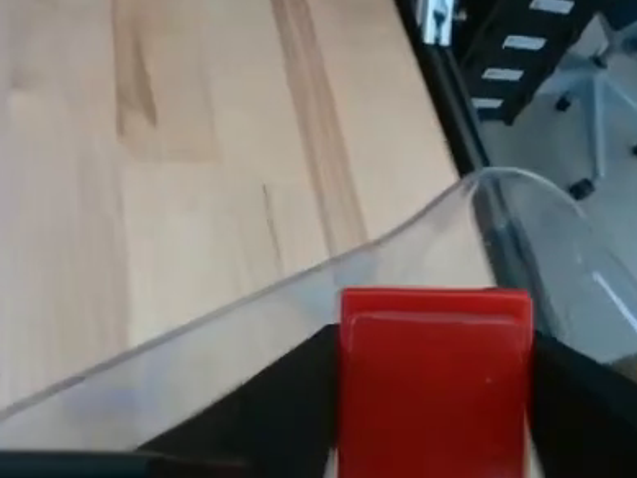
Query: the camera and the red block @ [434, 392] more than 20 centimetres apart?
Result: Nope
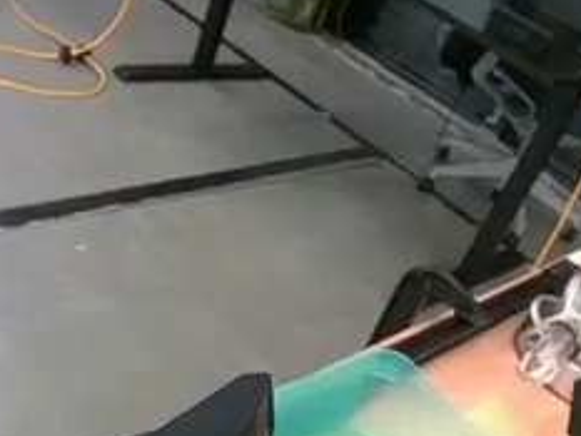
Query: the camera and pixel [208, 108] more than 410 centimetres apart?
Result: Nope
